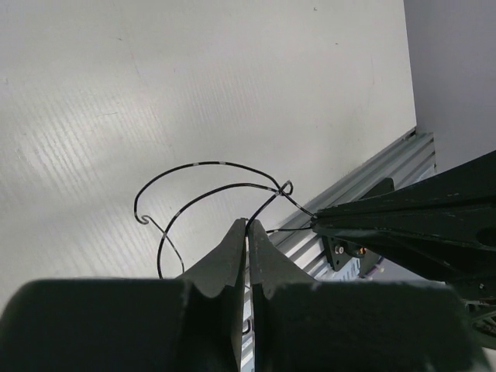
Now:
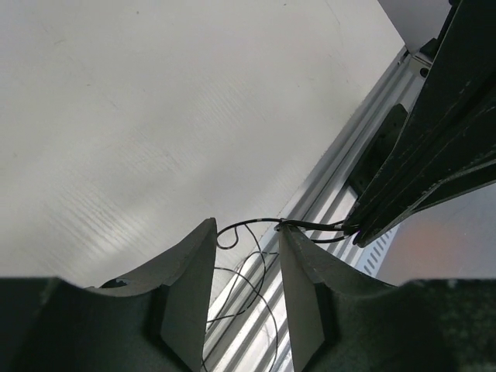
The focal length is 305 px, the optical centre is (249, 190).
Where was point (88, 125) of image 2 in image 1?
[102, 82]
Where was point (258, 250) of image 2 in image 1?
hidden
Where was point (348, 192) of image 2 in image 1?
[316, 243]
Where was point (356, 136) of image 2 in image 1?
[344, 193]
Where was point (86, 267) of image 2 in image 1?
[36, 232]
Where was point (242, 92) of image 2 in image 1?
[265, 111]
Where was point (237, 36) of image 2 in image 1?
[284, 54]
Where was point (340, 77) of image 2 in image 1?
[354, 133]
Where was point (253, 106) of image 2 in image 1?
[269, 129]
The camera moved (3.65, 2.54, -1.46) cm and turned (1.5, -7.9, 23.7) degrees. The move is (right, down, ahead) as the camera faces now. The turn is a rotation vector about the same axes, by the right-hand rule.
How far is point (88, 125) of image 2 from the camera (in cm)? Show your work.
Match in image 1: (102, 82)
Lens distortion: small
With the camera's turn undone = (102, 82) rotated by (-1.5, 7.9, -23.7) degrees = (124, 152)
Shift in x = 124 - 88 = 36 px
Pixels from centre = 124 - 249 = -125 px
Depth = (focal length × move right - pixels from centre × move ahead) / shift = (305 × 3.65 - (-125) × (-1.46)) / 36 = (1113.25 - 182.5) / 36 = 930.75 / 36 = 25.9 cm
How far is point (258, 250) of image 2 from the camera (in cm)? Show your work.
Match in image 1: hidden, so can't triangulate
Depth ≈ 32.9 cm
